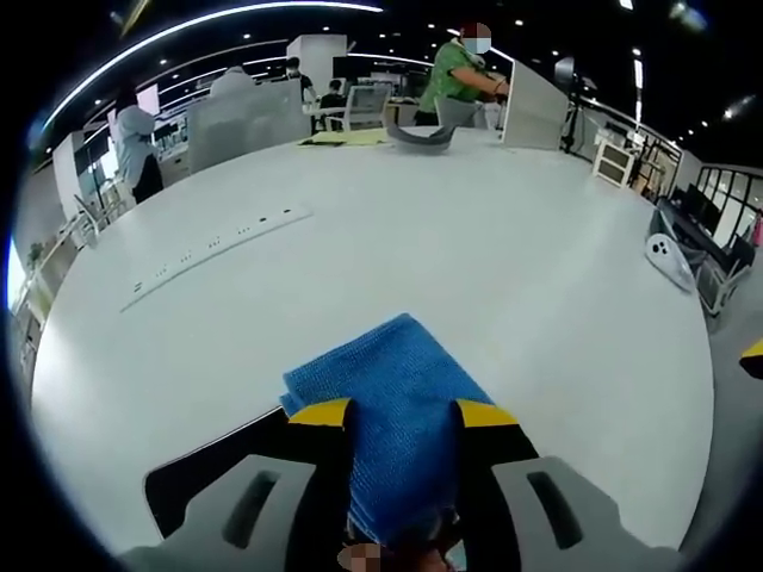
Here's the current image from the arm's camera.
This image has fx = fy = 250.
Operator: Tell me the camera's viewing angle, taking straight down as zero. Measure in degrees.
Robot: 46
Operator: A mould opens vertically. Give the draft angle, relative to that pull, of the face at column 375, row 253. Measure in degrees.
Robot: 90
